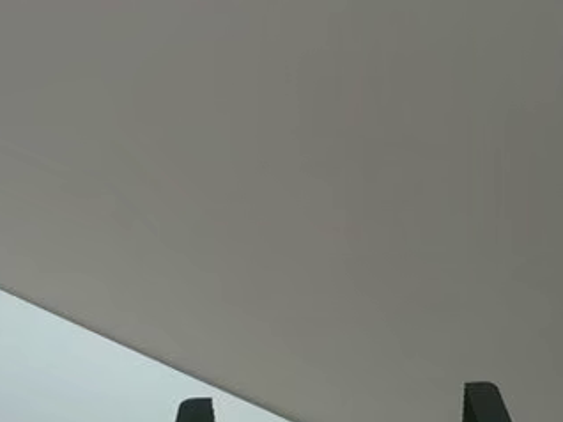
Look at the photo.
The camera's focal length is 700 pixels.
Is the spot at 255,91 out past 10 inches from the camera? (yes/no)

yes

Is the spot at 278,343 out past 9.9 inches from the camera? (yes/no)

yes

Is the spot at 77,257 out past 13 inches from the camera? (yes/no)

yes

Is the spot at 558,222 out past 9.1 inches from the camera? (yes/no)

yes

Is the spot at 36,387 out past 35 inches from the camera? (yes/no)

no

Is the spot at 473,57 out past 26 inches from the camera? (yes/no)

no

